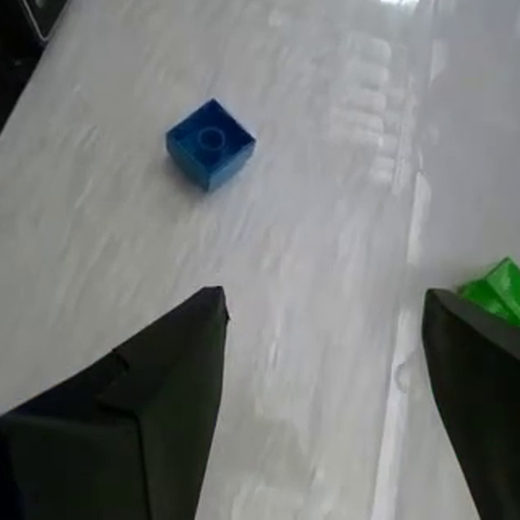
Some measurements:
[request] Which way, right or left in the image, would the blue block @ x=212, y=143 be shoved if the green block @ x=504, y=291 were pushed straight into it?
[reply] Left
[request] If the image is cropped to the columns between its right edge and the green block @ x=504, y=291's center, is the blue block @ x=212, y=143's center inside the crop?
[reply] No
